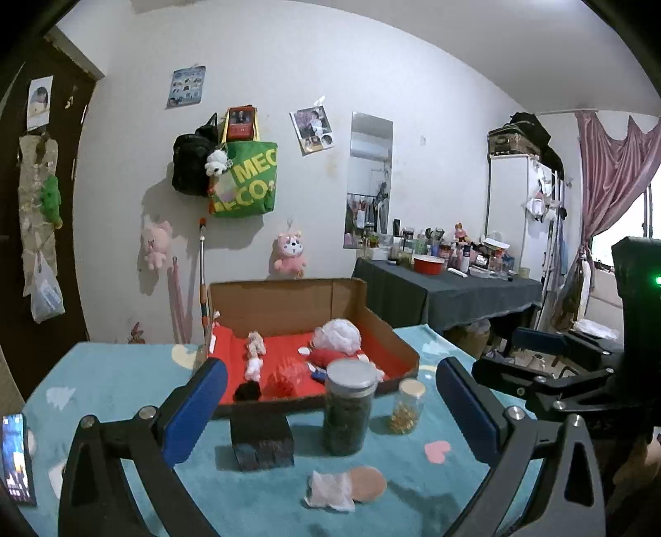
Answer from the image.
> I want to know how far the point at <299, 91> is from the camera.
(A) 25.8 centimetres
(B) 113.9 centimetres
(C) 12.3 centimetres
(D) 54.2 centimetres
(B) 113.9 centimetres
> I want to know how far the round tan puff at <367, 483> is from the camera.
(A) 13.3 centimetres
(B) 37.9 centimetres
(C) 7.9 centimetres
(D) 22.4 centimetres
(D) 22.4 centimetres
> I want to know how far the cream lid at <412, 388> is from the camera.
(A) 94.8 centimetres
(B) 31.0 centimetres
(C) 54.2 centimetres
(B) 31.0 centimetres
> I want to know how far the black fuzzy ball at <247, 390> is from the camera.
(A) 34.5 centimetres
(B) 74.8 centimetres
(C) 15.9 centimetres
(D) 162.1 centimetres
(A) 34.5 centimetres
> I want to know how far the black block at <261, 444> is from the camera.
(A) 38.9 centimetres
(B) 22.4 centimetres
(B) 22.4 centimetres
